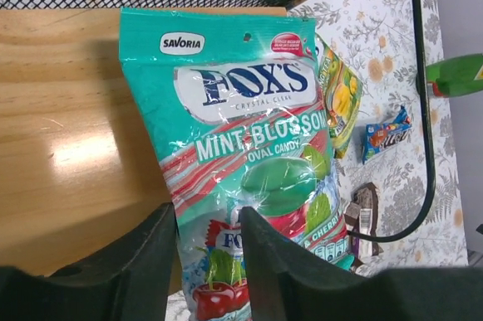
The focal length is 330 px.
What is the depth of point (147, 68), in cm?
14.2
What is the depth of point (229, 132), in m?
0.153
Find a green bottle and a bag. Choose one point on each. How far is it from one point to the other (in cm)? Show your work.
Green bottle: pixel (458, 75), depth ≈ 54.6 cm
Bag: pixel (225, 86), depth ≈ 15.4 cm
Offset across the image ≈ 43.1 cm
Depth offset = 54.6 - 15.4 = 39.2 cm
Distance = sqrt(offset across the image^2 + depth offset^2) = sqrt(43.1^2 + 39.2^2) = 58.3 cm
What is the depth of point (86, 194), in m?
0.151
